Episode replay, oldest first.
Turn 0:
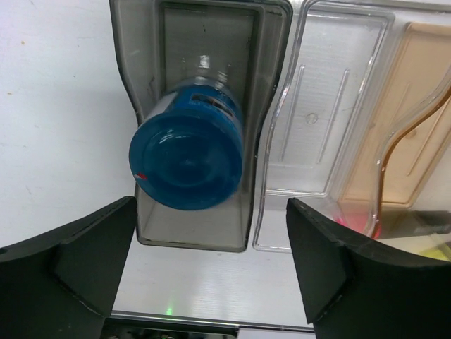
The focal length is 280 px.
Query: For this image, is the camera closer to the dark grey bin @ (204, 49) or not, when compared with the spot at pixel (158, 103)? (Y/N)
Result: N
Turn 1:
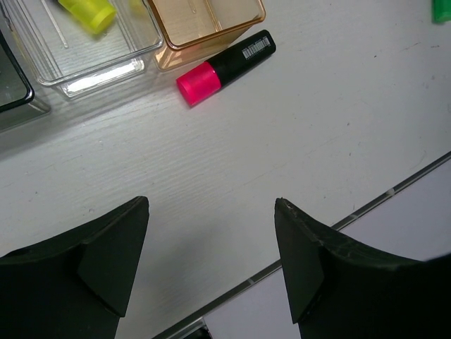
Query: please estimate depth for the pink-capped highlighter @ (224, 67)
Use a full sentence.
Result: The z-distance from the camera to the pink-capped highlighter @ (224, 67) is 25 cm.
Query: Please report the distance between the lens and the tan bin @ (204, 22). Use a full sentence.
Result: From the viewpoint of this photo, the tan bin @ (204, 22) is 25 cm away.
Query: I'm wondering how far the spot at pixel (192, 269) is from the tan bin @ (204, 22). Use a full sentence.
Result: Measured point to point, the tan bin @ (204, 22) and the spot at pixel (192, 269) are 23 cm apart.
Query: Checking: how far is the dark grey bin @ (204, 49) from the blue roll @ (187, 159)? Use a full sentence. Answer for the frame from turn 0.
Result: The dark grey bin @ (204, 49) and the blue roll @ (187, 159) sit about 8 cm from each other.
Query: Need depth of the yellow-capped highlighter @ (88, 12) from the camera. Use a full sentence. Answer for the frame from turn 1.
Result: The picture puts the yellow-capped highlighter @ (88, 12) at a depth of 21 cm.
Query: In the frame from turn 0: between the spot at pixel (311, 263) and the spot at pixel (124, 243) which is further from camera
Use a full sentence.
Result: Comparing the spot at pixel (311, 263) with the spot at pixel (124, 243), the object at greater depth is the spot at pixel (124, 243).
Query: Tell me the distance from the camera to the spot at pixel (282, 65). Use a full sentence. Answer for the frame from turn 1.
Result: From where the picture was taken, the spot at pixel (282, 65) is about 28 cm away.
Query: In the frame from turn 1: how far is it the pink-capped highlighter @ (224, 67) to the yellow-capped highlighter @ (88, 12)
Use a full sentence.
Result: The estimated distance from the yellow-capped highlighter @ (88, 12) to the pink-capped highlighter @ (224, 67) is 11 cm.
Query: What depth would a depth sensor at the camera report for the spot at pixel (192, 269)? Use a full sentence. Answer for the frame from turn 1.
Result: The spot at pixel (192, 269) appears at a camera distance of 27 cm.
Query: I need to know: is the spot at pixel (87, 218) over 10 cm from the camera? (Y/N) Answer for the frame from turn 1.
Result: Y
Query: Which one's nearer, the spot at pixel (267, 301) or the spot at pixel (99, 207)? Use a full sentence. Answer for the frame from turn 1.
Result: Between the spot at pixel (267, 301) and the spot at pixel (99, 207), the one that comes first in depth is the spot at pixel (99, 207).
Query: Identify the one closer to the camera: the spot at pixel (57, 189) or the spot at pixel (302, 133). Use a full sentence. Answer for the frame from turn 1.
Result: Of the spot at pixel (57, 189) and the spot at pixel (302, 133), the camera is closer to the spot at pixel (57, 189).
